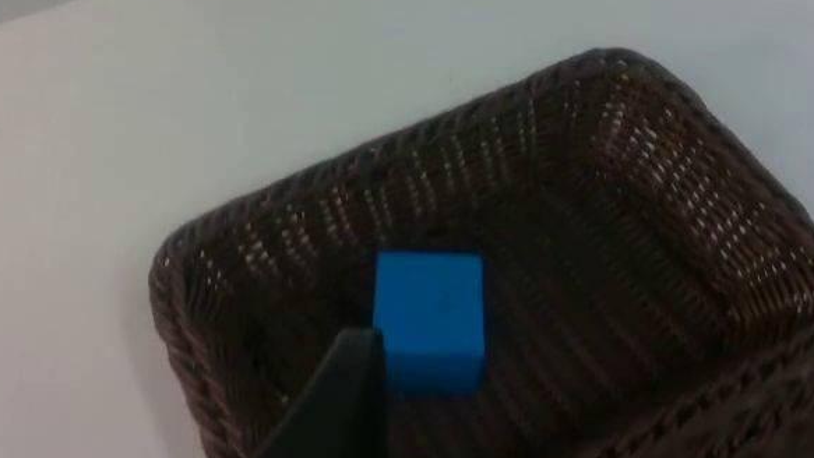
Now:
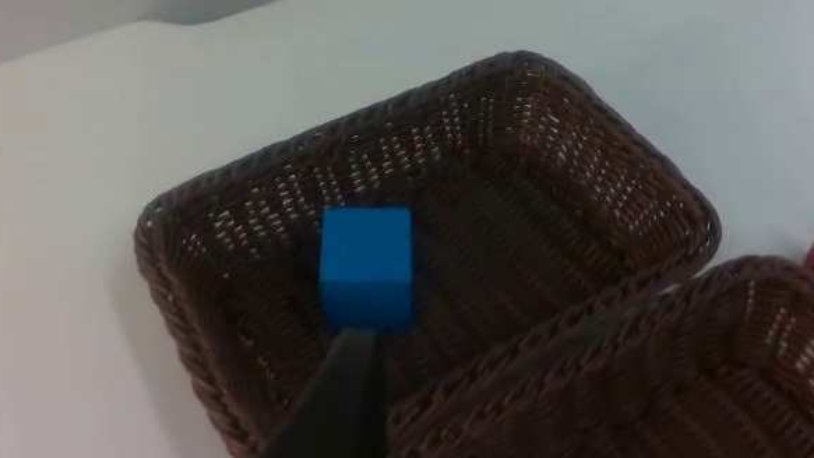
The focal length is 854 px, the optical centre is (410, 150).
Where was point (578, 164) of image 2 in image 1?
[678, 189]
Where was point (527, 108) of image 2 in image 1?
[617, 116]
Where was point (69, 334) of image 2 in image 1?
[74, 375]
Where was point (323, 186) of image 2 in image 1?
[373, 210]
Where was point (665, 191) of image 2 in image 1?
[790, 241]
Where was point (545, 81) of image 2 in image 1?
[643, 87]
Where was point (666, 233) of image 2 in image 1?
[788, 290]
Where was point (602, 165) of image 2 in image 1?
[709, 196]
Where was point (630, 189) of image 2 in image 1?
[743, 229]
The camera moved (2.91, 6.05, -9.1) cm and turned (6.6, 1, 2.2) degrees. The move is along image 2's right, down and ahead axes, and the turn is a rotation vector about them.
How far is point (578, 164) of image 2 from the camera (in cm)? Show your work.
Same point in image 1: (678, 189)
Lens distortion: small
With the camera's turn undone = (678, 189) rotated by (-6.6, -1, -2.2) degrees = (668, 278)
Shift in y = 278 - 164 = 114 px
Pixels from centre = 278 - 150 = 128 px
Depth = (focal length * move down - pixels from centre * move ahead) / shift = (854 * 6.05 - 128 * (-9.1)) / 114 = (5166.7 - (-1164.8)) / 114 = 6331.5 / 114 = 55.5 cm
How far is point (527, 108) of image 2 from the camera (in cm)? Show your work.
Same point in image 1: (617, 116)
Lens distortion: small
With the camera's turn undone = (617, 116) rotated by (-6.6, -1, -2.2) degrees = (602, 207)
Shift in y = 207 - 108 = 99 px
Pixels from centre = 207 - 150 = 57 px
Depth = (focal length * move down - pixels from centre * move ahead) / shift = (854 * 6.05 - 57 * (-9.1)) / 99 = (5166.7 - (-518.7)) / 99 = 5685.4 / 99 = 57.4 cm
